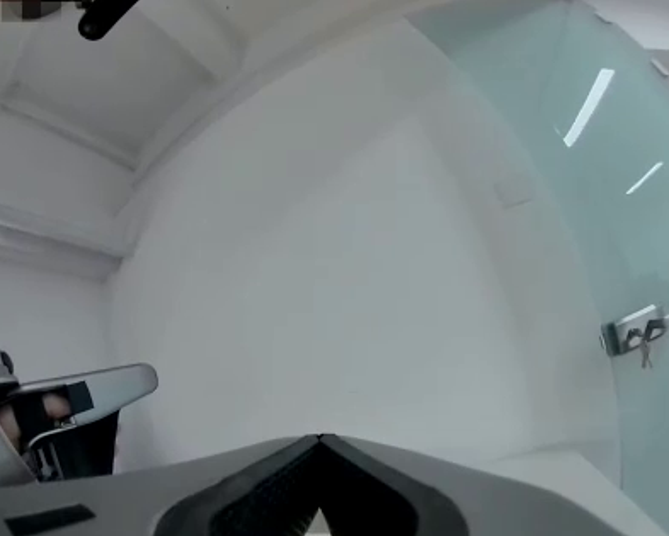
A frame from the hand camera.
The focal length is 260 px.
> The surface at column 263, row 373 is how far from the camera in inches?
32.0 inches
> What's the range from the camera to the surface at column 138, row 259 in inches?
52.0 inches
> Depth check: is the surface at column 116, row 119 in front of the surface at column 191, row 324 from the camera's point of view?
no
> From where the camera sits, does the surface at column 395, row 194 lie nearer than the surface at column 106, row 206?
yes
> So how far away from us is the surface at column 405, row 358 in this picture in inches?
26.1 inches
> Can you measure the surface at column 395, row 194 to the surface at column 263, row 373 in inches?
29.0 inches
